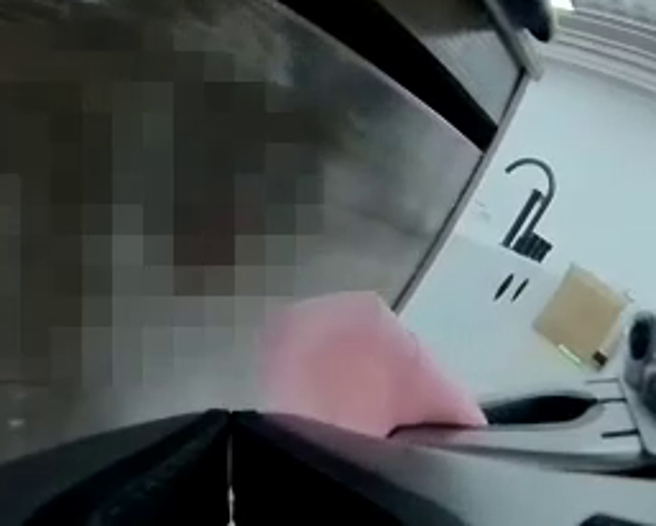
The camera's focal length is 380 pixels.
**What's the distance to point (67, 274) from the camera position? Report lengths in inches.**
5.3in, roughly.

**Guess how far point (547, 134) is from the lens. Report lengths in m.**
Maybe 4.078m.

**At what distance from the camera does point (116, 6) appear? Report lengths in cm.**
About 9.3cm from the camera.

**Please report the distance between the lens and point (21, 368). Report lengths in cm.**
That's 14.2cm.

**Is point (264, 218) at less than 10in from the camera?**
yep

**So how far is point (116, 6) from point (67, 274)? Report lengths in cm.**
Roughly 10.6cm.

